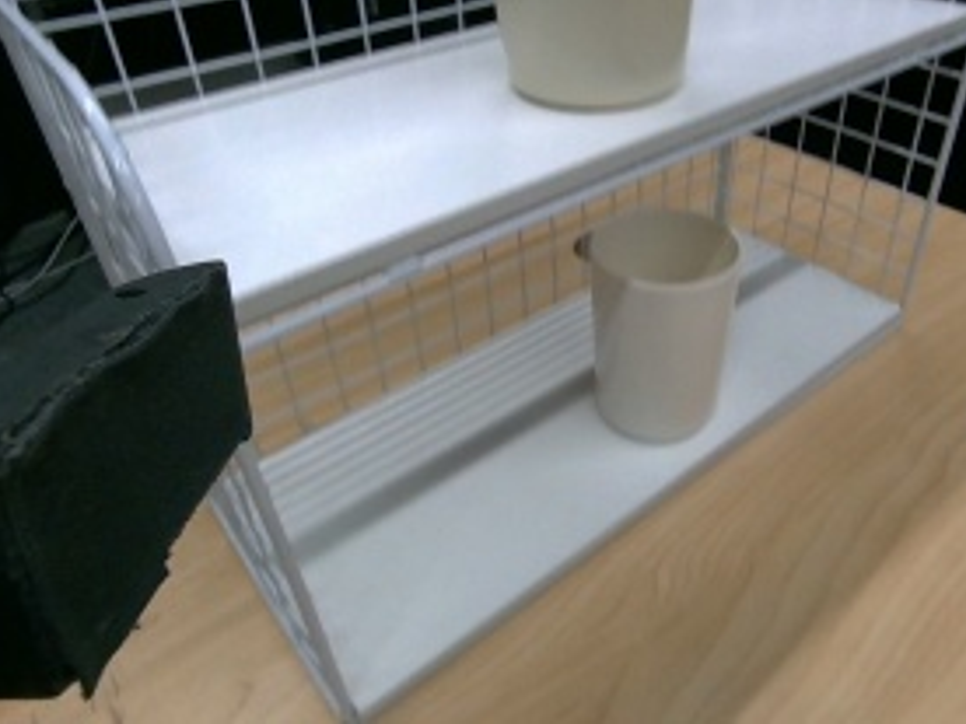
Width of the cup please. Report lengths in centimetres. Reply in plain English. In reality, the cup is 6 centimeters wide.
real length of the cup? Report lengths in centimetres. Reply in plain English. Physically, the cup is about 12 centimeters in length.
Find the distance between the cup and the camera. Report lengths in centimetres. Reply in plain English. From the look of it, the cup is 34 centimeters from the camera.
